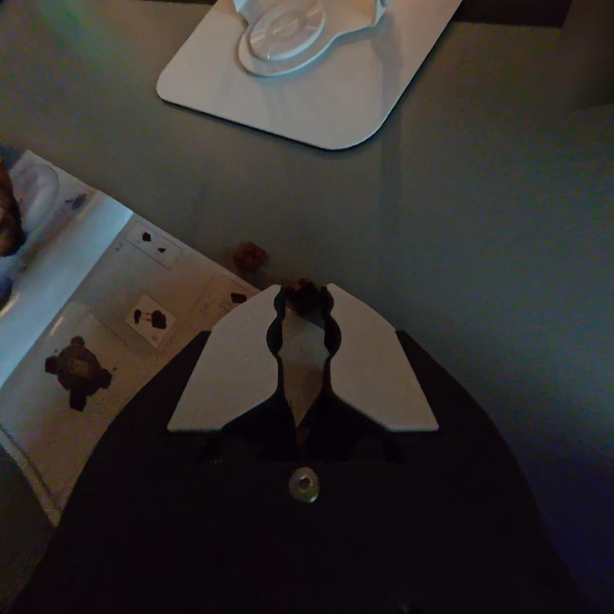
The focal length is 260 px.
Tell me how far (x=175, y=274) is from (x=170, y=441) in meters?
0.14

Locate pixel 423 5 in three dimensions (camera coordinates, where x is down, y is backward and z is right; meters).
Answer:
(-0.216, -0.185, 0.084)

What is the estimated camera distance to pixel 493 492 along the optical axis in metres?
0.05

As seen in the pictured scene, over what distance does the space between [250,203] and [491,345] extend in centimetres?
16.6

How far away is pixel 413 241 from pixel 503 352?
7.0 cm

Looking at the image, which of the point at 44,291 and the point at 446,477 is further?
the point at 44,291

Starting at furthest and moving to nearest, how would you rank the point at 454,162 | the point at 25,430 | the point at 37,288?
the point at 37,288
the point at 25,430
the point at 454,162

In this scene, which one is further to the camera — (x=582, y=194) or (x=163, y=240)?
(x=163, y=240)

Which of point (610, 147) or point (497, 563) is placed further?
point (610, 147)

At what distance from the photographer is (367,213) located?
0.511 feet

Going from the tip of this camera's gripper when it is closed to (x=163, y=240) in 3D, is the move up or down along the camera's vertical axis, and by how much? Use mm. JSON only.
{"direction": "up", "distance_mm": 38}

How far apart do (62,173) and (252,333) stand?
0.963 feet

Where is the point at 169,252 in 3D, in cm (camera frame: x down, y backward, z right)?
(-3.9, -18.5, -9.9)

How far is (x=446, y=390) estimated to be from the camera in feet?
0.24

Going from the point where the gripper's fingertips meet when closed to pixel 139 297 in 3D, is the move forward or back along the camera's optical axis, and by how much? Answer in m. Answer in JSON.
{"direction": "forward", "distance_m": 0.037}

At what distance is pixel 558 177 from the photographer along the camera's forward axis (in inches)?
5.27

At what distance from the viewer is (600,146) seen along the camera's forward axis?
0.436ft

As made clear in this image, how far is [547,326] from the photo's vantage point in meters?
0.12

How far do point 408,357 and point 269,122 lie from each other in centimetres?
19.9

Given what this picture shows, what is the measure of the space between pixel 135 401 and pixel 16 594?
0.629ft

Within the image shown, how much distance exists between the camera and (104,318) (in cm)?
18.3

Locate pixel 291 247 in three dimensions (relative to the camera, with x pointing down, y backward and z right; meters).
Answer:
(-0.038, -0.162, -0.010)

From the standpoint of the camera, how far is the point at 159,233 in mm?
193

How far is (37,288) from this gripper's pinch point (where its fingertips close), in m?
0.21

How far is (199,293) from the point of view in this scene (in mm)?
169

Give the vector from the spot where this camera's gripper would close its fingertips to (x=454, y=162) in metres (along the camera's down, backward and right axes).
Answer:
(-0.074, -0.008, 0.088)

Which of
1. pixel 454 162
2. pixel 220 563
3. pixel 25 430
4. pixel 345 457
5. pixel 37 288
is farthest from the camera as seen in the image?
pixel 37 288
